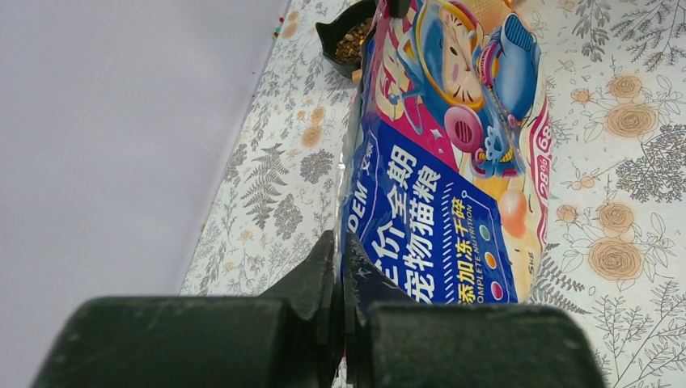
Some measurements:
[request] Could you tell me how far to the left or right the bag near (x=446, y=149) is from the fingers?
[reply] It comes to 66 mm to the right.
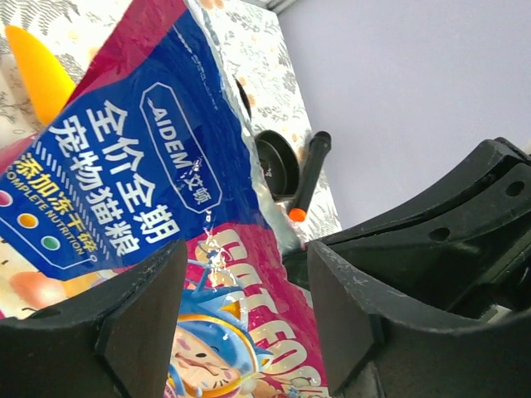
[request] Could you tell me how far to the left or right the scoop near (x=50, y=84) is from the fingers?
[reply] It comes to 210 mm to the left.
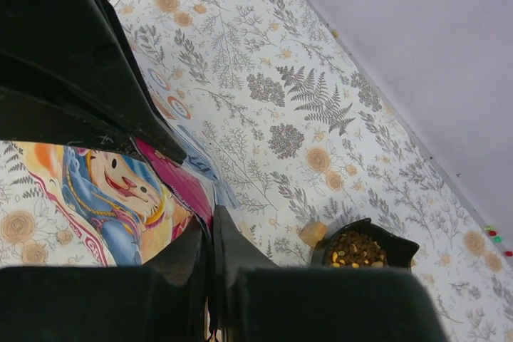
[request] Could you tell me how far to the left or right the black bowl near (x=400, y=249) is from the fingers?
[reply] It comes to 247 mm to the right.
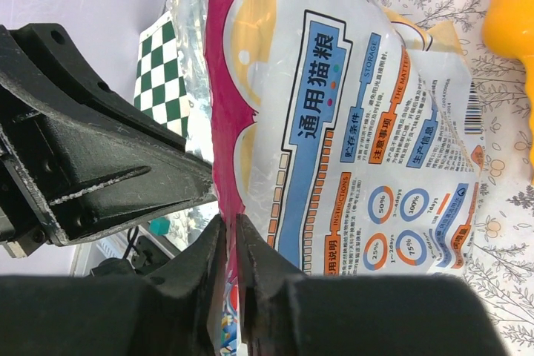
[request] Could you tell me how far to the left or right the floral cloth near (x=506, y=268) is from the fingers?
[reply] It comes to 265 mm to the right.
